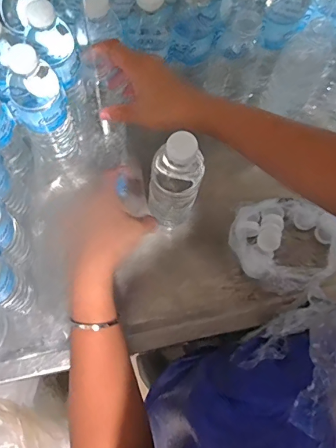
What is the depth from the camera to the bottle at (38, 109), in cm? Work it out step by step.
Opposite edges: (21, 43), (54, 159)
True size across the line of sight ≈ 15.3 cm
Apparent size = √((54 − 21)² + (159 − 43)²) = 121 px
Focal length ≈ 390 px
Distance from the camera = focal length × true size ÷ apparent size = 390 × 15.3 ÷ 121 = 49.3 cm
